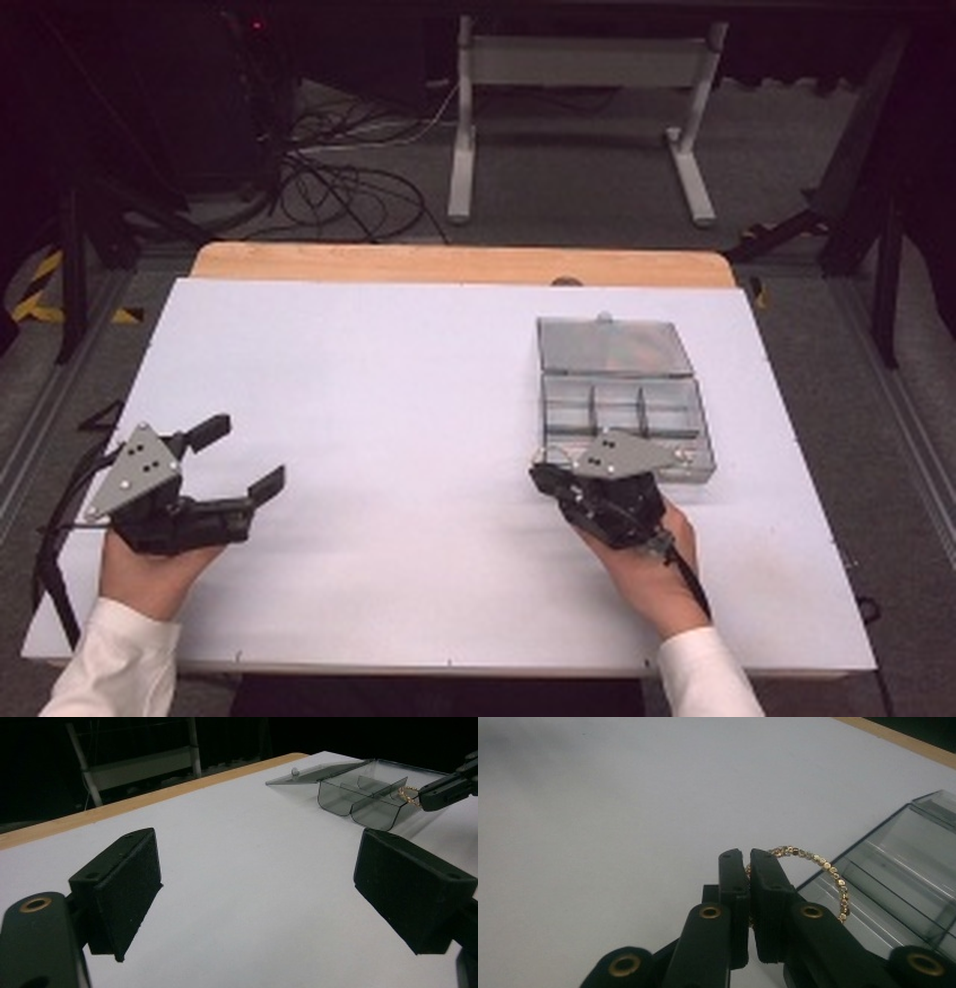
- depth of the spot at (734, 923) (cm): 7.2
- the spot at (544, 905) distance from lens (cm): 16.2
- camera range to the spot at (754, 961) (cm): 14.2
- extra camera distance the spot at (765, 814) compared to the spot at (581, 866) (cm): 4.7
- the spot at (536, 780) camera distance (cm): 24.8
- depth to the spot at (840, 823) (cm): 22.8
